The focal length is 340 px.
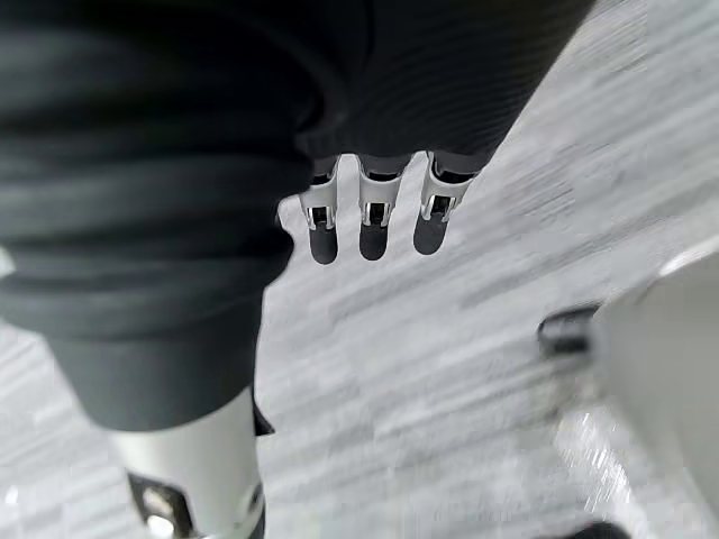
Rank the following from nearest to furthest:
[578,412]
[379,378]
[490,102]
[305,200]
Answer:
1. [490,102]
2. [305,200]
3. [578,412]
4. [379,378]

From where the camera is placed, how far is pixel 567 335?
0.506 metres

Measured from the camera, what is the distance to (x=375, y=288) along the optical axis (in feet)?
2.079

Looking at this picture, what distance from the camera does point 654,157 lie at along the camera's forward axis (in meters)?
0.506

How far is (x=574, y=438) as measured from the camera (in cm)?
49.7

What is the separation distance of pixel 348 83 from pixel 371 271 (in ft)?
1.929

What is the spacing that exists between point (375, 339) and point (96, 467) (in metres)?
0.830

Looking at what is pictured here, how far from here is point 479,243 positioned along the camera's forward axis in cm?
57.9

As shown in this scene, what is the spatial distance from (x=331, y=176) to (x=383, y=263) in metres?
0.504

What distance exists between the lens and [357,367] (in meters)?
0.628

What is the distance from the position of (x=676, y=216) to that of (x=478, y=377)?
37.0cm

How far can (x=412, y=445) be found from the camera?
575 millimetres

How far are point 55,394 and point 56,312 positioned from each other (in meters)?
1.285

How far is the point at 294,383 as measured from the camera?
673 millimetres

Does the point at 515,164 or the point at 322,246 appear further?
the point at 515,164

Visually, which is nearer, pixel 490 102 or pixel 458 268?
pixel 490 102

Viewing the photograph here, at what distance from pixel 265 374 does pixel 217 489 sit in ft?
2.204

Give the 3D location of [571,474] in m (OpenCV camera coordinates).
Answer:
(0.322, 0.278, 0.492)

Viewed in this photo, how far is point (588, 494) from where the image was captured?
0.481 m

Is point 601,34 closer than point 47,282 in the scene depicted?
No

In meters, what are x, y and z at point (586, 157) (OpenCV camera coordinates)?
(0.379, -0.201, 0.540)

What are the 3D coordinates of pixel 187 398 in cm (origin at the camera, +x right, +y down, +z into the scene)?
(-2.8, 1.9, 5.8)

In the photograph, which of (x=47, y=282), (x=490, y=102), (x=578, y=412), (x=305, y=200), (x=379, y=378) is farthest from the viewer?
(x=379, y=378)
